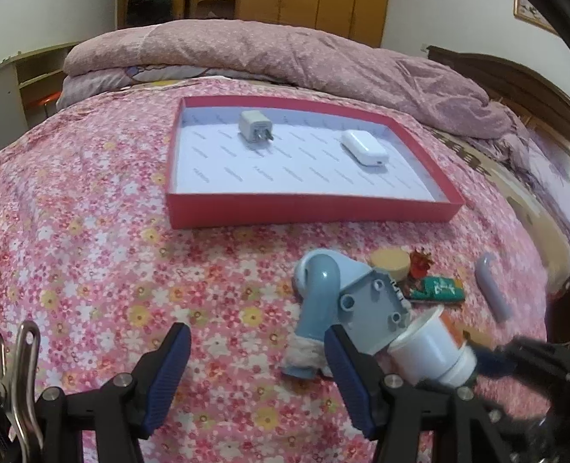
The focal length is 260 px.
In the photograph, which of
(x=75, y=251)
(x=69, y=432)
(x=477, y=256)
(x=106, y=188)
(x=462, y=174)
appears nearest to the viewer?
(x=69, y=432)

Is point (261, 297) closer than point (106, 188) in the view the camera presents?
Yes

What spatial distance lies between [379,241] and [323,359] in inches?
4.65

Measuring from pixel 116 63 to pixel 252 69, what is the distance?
0.40 m

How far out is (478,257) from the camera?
23.2cm

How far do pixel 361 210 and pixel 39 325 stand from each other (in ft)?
0.77

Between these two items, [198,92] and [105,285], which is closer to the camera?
[105,285]

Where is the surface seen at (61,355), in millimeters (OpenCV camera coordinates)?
(-123, 66, 93)

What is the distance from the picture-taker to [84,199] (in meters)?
0.17

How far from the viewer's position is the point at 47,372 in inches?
3.22

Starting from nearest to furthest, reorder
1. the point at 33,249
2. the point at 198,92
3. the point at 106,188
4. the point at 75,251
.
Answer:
the point at 33,249
the point at 75,251
the point at 106,188
the point at 198,92

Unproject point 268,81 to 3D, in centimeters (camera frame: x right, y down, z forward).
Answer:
(-3.5, -43.9, 67.3)

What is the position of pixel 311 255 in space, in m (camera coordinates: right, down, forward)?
(0.017, 0.015, 0.166)

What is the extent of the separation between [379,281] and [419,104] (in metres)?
0.73

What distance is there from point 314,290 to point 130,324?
0.11 metres

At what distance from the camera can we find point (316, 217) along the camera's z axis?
19.3cm

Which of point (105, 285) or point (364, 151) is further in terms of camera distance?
point (364, 151)

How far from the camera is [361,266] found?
0.17 meters

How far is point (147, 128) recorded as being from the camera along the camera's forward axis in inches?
9.69

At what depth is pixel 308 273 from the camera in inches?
5.48

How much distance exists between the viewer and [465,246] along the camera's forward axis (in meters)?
0.24

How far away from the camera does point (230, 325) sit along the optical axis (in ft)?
0.46

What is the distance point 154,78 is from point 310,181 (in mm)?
662
